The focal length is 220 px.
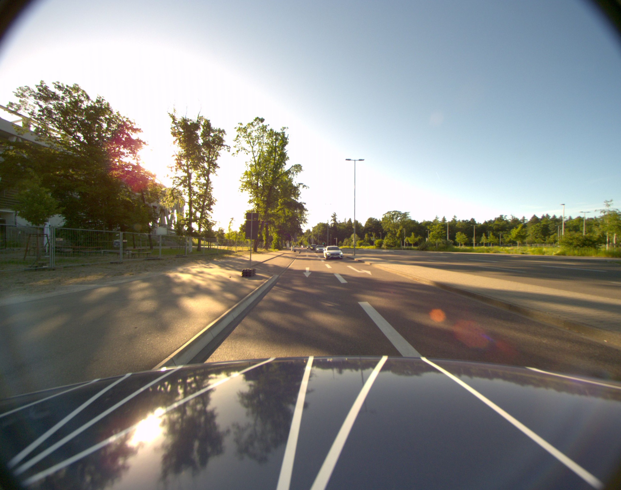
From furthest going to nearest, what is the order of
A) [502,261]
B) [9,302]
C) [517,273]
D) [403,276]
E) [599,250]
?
[599,250]
[502,261]
[517,273]
[403,276]
[9,302]

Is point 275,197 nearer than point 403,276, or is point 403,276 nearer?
point 403,276

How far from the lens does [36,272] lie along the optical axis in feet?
32.2

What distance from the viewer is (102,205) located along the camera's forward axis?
87.5 ft

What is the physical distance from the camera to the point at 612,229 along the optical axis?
63.2ft

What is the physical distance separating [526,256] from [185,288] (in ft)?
93.6

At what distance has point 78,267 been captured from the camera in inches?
472

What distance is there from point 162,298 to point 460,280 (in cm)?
1016

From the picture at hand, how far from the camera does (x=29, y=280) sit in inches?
318

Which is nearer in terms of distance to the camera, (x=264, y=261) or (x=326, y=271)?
(x=326, y=271)

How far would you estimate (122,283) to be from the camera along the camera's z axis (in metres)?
8.38

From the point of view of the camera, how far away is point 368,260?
19100 mm

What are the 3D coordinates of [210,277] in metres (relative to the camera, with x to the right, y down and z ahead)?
(-4.79, 1.43, 10.28)

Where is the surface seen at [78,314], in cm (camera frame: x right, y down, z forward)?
(-513, 146, 480)

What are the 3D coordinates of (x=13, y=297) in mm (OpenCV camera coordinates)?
(-8157, 1365, 5965)

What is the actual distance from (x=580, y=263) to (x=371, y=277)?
1667 centimetres

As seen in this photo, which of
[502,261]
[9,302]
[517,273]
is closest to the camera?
[9,302]

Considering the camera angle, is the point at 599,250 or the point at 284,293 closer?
the point at 284,293

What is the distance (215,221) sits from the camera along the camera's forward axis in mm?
30061

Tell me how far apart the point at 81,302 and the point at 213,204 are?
3063cm

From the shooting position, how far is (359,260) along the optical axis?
772 inches

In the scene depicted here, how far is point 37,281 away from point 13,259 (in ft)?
42.2

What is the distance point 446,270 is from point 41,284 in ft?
58.8
